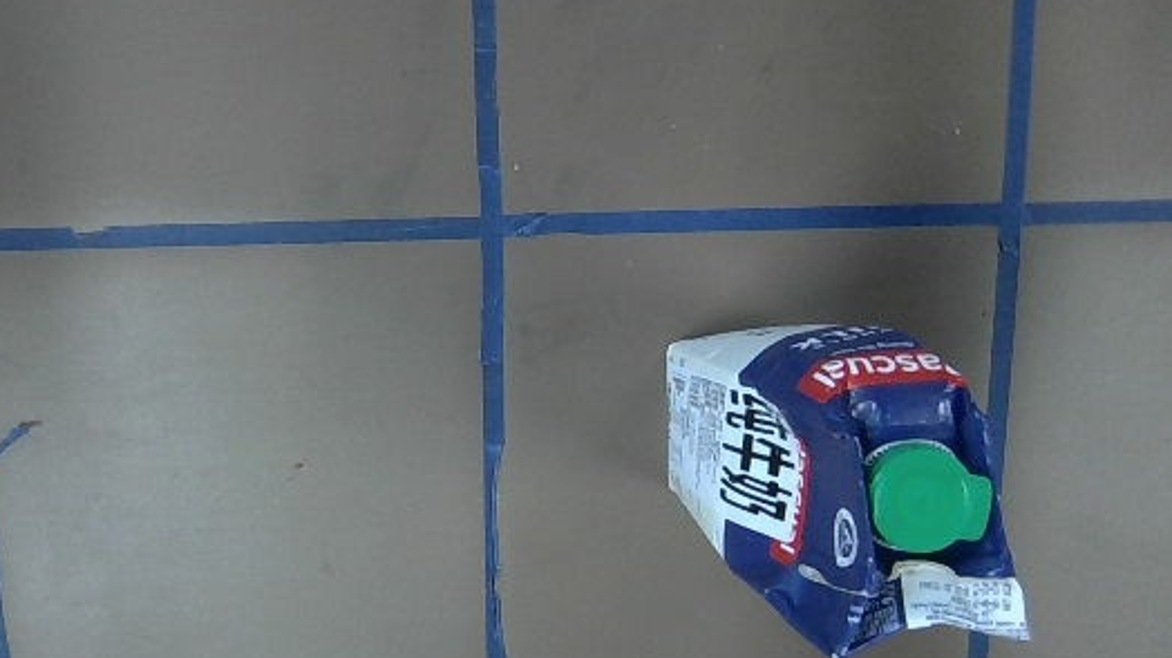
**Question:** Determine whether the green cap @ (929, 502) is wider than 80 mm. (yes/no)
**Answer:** No

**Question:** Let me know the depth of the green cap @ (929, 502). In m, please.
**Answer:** Roughly 0.30 m

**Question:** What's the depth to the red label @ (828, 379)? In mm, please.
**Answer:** Roughly 322 mm

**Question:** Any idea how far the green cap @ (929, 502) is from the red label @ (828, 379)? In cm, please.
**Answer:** Roughly 5 cm

